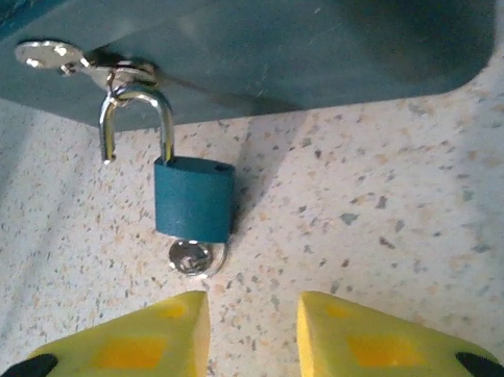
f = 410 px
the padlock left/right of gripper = Left
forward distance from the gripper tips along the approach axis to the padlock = 4 centimetres
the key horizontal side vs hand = Left
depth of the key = 14 centimetres
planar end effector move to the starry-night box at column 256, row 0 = 0 centimetres to the right, 7 centimetres up
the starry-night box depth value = 7 centimetres
